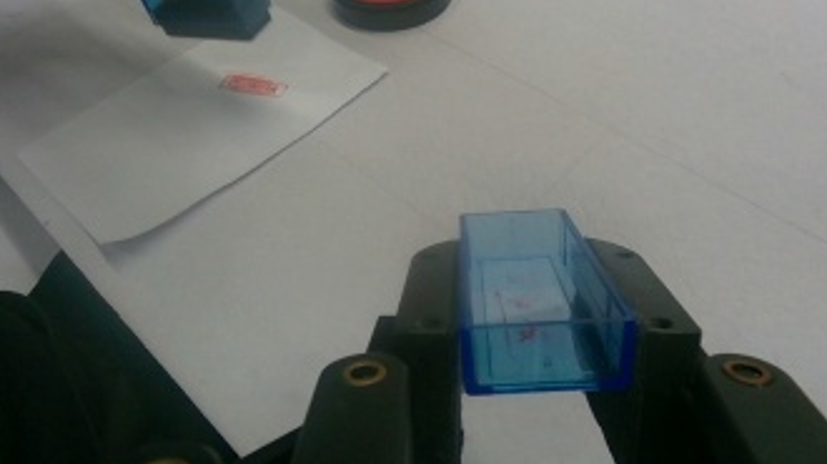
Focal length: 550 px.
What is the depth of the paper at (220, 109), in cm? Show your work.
Actual span ≈ 15.0 cm
Edge pixels: (63, 203), (334, 42)
Span in the image = √((334 - 63)² + (203 - 42)²) = 315 px
Distance = focal length × actual span / span in the image = 550 × 15.0 / 315 = 26.2 cm
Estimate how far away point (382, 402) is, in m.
0.07
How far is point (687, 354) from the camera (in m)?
0.07
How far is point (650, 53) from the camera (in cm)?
27.9
